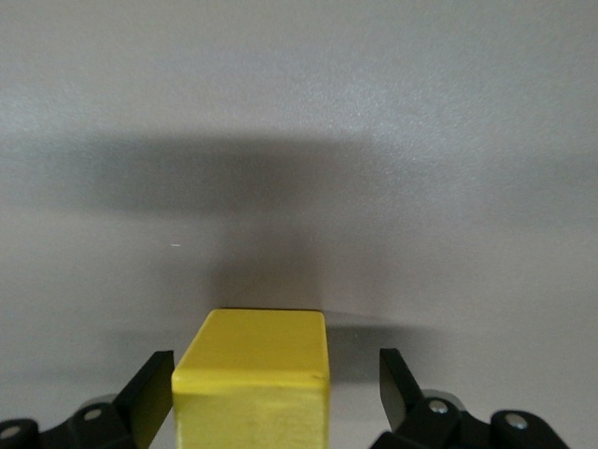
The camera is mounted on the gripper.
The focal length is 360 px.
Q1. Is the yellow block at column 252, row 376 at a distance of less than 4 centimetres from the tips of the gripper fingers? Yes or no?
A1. No.

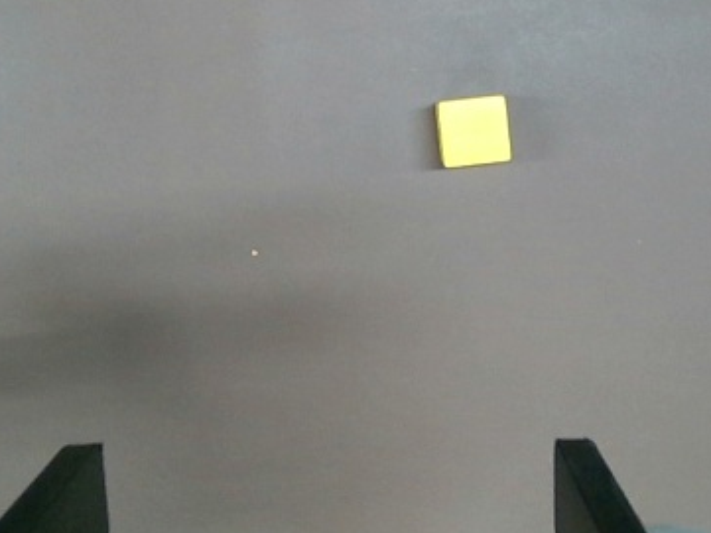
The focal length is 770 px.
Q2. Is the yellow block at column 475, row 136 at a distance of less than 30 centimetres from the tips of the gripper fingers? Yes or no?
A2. No.

